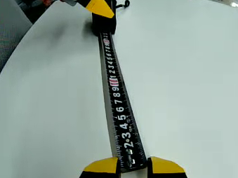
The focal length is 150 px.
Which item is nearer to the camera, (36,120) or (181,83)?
(36,120)

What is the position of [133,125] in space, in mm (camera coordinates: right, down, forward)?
(14, 35, 138)

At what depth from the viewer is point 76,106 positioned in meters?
0.17

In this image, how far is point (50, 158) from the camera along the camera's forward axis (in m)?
0.13

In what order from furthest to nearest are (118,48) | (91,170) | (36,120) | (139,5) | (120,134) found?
(139,5)
(118,48)
(36,120)
(120,134)
(91,170)

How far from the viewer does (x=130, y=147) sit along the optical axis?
120 millimetres

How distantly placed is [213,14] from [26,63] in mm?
574

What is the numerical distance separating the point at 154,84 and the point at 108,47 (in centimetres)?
9.9

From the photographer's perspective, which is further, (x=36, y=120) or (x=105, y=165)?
(x=36, y=120)

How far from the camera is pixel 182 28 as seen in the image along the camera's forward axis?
11.92 inches

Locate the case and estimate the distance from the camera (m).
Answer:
(106, 22), 0.259 m

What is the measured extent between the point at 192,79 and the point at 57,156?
0.652 feet

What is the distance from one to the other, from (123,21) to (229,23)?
0.37 meters

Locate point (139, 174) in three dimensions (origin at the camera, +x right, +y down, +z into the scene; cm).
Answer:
(1.7, 7.9, 12.0)

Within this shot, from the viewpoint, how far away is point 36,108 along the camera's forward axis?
17.0 centimetres

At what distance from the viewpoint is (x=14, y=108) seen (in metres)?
0.17

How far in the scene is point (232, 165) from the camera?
4.46 inches

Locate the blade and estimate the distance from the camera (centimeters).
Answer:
(117, 99), 16.4 centimeters

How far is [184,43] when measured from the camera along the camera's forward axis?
259 millimetres
